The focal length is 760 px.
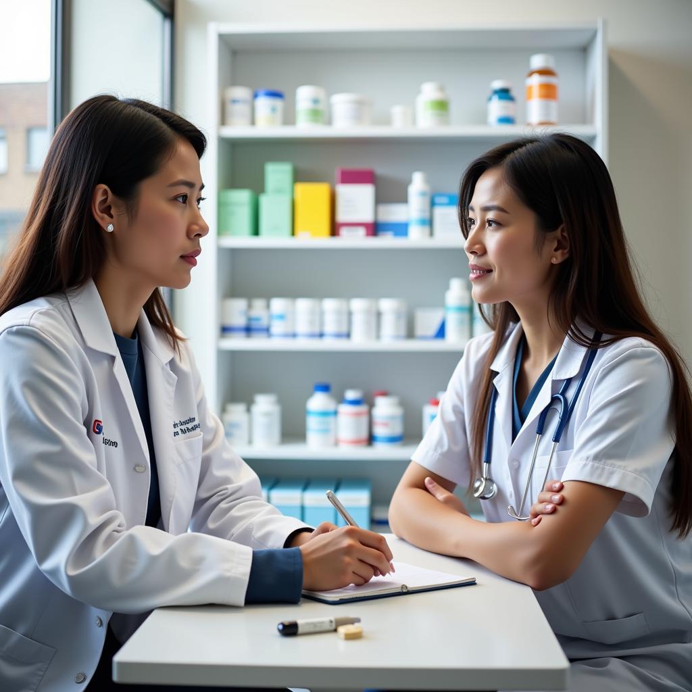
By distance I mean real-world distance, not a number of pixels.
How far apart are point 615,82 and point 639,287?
2.46ft

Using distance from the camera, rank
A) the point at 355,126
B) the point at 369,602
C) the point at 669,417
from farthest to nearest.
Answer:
the point at 355,126 > the point at 669,417 > the point at 369,602

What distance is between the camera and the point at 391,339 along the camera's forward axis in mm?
2576

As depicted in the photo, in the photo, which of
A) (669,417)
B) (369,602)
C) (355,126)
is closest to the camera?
(369,602)

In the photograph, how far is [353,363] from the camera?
279 cm

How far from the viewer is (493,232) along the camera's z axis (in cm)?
146

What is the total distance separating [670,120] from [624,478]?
1.90 meters

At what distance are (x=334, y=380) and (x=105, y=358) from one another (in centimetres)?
160

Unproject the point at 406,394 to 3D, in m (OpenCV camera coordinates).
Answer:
(0.22, 0.18, 2.78)

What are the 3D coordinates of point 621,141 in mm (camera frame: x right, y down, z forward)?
(959, -712, 2645)

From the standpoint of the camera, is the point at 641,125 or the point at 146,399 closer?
the point at 146,399

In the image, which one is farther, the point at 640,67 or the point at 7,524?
the point at 640,67

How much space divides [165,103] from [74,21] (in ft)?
1.96

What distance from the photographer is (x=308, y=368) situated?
2.80 metres

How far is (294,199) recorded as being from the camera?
260 cm

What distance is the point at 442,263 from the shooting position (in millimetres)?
2740

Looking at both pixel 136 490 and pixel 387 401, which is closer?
pixel 136 490

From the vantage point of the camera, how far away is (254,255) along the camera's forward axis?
2.80m

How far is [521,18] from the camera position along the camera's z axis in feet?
8.69

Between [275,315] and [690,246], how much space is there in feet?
4.76

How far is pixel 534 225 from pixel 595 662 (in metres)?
0.76

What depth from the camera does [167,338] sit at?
1.47m

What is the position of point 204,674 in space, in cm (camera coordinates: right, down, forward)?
(-15, 34, 79)
